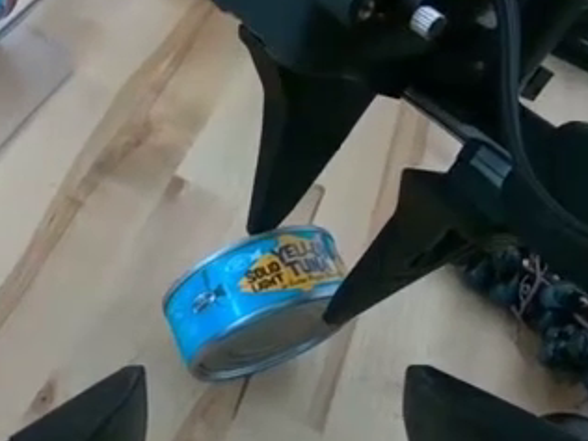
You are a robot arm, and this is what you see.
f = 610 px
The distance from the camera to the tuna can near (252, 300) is 235 mm.
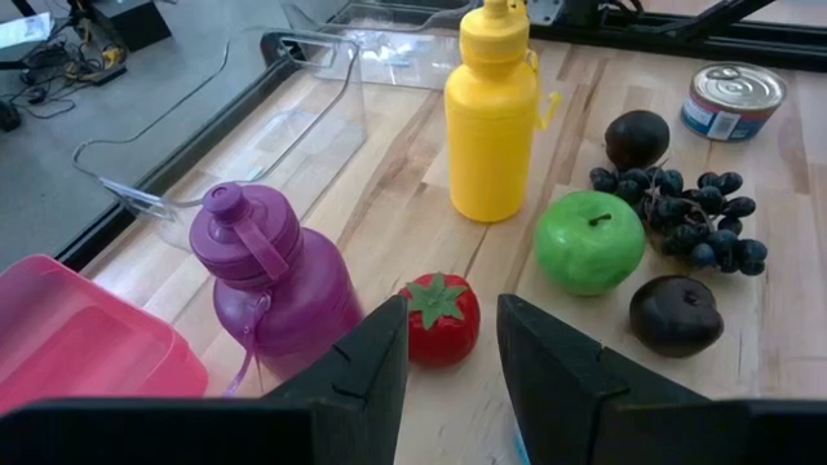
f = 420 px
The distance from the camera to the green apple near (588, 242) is 299 mm.
